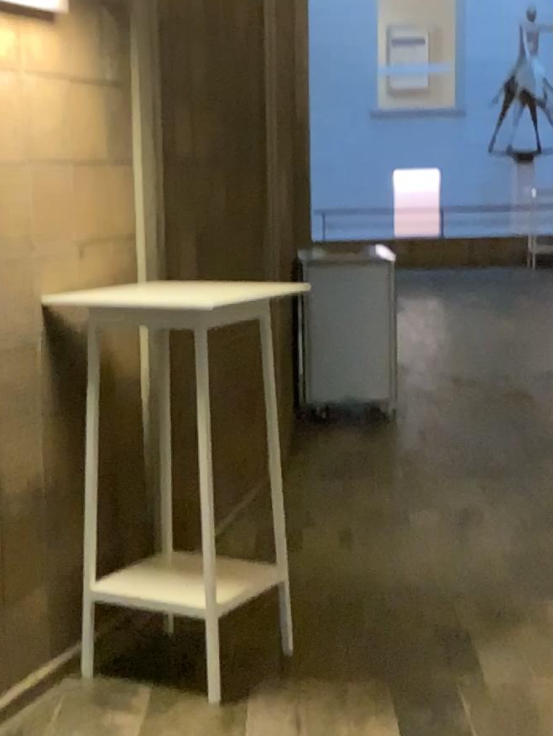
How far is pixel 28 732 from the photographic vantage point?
366cm

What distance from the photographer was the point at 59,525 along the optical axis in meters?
4.07

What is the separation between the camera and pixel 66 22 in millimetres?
3980

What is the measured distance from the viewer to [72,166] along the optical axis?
4087 millimetres

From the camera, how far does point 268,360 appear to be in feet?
14.3

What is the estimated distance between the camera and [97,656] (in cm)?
417

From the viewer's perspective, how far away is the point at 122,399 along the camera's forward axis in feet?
14.1

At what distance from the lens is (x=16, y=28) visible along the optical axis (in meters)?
3.70

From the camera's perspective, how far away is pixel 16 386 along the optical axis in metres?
3.79
